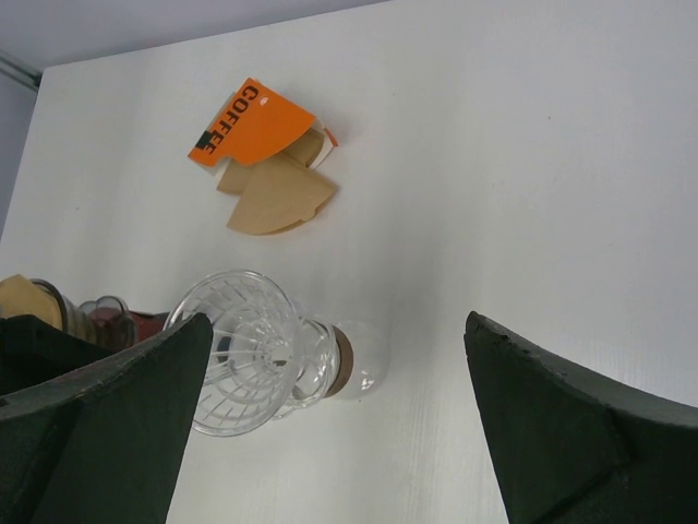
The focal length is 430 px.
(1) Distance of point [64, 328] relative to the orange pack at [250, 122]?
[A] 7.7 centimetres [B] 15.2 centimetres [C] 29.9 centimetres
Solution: C
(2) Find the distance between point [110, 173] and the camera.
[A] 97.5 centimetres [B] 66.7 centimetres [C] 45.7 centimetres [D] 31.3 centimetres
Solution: B
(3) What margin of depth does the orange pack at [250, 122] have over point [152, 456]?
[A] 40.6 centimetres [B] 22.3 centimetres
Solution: A
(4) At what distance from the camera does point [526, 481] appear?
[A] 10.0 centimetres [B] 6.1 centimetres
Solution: A
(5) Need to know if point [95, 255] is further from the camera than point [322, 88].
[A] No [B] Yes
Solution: B
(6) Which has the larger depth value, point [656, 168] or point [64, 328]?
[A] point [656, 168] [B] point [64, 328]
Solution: A
